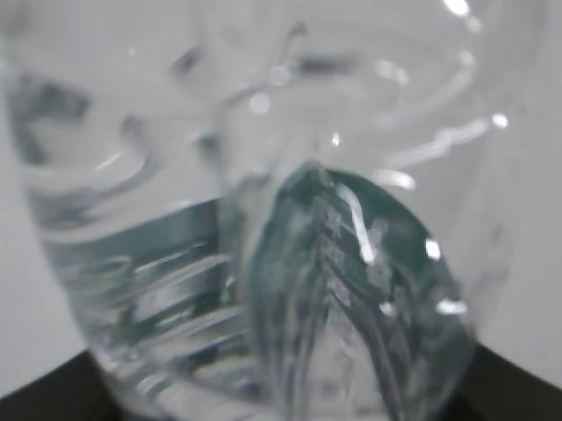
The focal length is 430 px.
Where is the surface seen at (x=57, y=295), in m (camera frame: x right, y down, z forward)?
(-0.155, 0.069, 0.299)

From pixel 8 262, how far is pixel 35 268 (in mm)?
23

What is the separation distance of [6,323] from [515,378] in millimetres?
276

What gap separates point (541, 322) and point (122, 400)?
0.30 meters

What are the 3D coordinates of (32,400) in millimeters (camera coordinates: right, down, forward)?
(-37, 30, 63)

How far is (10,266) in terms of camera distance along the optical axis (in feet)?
0.85

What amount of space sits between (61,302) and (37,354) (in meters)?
0.04

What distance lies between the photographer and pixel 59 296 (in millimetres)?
301

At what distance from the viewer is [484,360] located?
0.07 m

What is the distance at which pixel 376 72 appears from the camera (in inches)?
12.45

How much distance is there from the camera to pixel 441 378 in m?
0.07

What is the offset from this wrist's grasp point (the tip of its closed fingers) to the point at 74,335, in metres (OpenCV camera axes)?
(-0.149, 0.076, 0.192)

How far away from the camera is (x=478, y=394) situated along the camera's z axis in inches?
2.53

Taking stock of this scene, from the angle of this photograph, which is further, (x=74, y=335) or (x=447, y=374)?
(x=74, y=335)

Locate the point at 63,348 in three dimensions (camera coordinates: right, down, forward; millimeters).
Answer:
(-153, 107, 303)

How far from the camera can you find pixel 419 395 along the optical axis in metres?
0.08

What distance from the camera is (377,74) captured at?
0.32 meters

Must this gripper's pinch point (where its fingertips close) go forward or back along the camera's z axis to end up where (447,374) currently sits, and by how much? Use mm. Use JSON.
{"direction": "back", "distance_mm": 50}

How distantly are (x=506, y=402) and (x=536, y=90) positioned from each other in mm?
314

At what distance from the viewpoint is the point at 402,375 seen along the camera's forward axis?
0.09 meters

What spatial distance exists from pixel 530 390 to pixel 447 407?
1.2 cm
